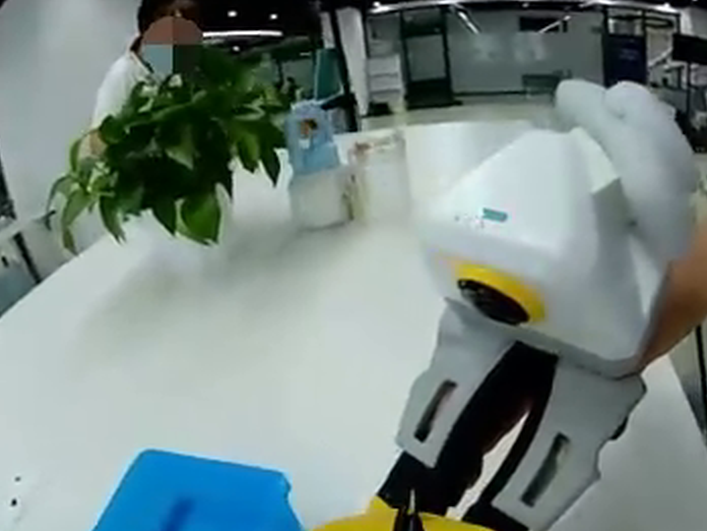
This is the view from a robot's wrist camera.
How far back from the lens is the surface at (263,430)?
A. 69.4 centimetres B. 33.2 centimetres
B
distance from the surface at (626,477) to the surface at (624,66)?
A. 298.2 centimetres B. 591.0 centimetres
B
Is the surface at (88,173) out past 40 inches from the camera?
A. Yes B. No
B
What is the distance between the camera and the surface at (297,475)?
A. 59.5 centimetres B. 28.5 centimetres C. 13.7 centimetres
B
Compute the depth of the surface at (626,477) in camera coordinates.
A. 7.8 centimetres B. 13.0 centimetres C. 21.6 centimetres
C
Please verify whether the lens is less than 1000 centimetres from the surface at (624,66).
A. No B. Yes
B
